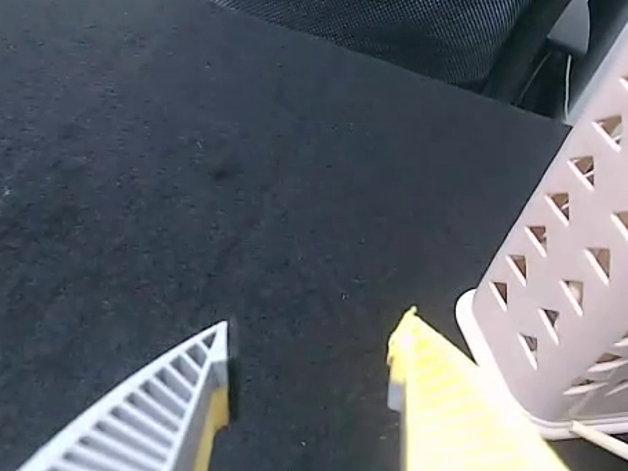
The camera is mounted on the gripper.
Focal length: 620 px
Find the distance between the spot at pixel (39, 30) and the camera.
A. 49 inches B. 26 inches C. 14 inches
C
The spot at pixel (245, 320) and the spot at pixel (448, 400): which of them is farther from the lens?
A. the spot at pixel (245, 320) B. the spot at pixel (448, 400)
A
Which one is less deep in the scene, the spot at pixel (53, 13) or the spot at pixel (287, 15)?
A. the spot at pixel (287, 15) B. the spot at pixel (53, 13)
B
